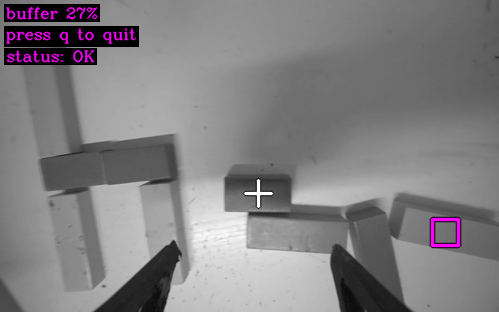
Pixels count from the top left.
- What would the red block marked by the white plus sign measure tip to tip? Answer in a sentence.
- My estimate is 6.0 cm.
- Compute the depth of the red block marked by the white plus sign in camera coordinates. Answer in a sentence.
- The red block marked by the white plus sign sits about 15.5 cm away.
